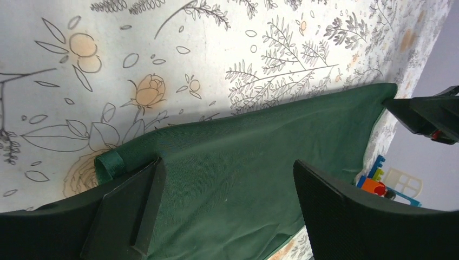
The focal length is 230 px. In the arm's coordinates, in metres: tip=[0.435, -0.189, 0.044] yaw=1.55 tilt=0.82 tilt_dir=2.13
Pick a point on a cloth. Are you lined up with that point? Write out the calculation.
Cloth: at (230, 216)
Where the gripper would land if lowered straight down: (203, 146)
Offset right in the image ≈ 0.029 m
Offset up in the image ≈ -0.090 m
Image right, in the arm's axes = (cos(yaw), sin(yaw)) = (cos(1.55), sin(1.55)) = (0.021, 1.000)
Image up, in the arm's axes = (-sin(yaw), cos(yaw)) = (-1.000, 0.021)
Move = offset right * image right + offset up * image up = 0.029 * (0.021, 1.000) + (-0.090) * (-1.000, 0.021) = (0.091, 0.027) m
New position = tip + move = (0.435, -0.189) + (0.091, 0.027) = (0.526, -0.162) m
Length of the move = sqrt(0.091^2 + 0.027^2) = 0.095 m
Lined up (within 0.02 m)? 0.095 >= 0.02, so no
